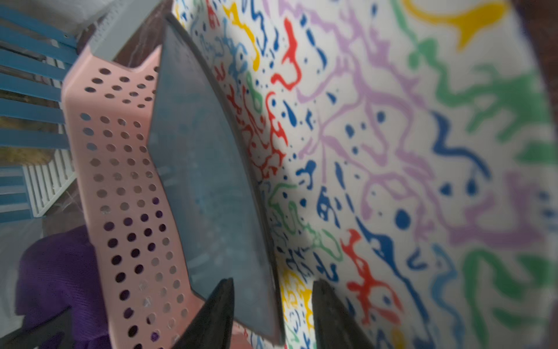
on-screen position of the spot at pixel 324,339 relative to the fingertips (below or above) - below
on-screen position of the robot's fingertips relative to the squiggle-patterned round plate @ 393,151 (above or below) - below
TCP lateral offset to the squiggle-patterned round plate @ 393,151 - 3.1 centimeters to the right
